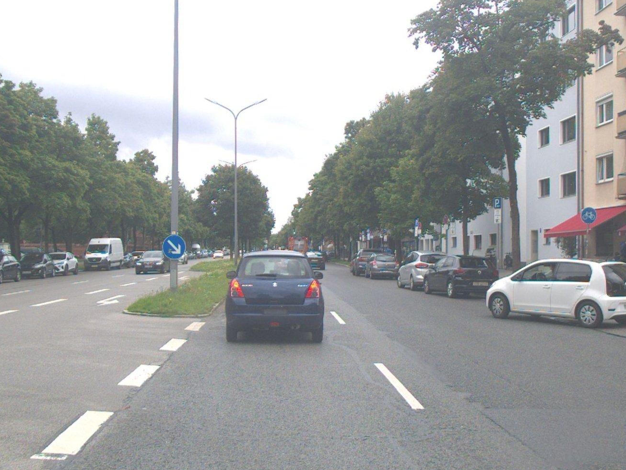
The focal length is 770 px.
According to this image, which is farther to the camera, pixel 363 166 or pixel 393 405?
pixel 363 166

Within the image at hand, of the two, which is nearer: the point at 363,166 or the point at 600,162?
the point at 600,162

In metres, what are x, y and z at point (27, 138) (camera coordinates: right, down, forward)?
(-16.38, -5.26, 44.12)

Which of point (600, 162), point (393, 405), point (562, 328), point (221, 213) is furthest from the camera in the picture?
point (221, 213)

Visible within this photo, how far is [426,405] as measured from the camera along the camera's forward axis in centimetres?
785

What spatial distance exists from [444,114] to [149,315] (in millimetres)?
14378

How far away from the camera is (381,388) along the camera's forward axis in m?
8.79

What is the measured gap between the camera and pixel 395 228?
4730 cm

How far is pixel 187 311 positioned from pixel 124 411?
33.3 ft

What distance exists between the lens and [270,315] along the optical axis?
12525 millimetres

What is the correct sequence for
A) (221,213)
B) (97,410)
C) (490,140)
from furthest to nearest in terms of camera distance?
(221,213) > (490,140) > (97,410)

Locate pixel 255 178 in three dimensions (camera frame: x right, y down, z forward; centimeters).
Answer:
(-526, -492, 7116)

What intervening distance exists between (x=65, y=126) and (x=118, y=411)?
49.2 metres

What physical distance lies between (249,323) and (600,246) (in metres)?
31.4

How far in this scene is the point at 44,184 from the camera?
173 feet

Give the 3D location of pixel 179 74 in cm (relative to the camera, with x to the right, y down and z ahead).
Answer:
(-339, -388, 1961)

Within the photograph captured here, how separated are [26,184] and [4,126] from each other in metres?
3.81

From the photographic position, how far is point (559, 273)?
17.9m

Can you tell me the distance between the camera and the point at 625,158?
36622 mm

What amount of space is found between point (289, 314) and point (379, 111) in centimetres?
4253

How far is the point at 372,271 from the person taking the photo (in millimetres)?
45102

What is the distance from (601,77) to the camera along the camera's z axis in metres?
39.1

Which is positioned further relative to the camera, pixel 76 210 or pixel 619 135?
pixel 76 210
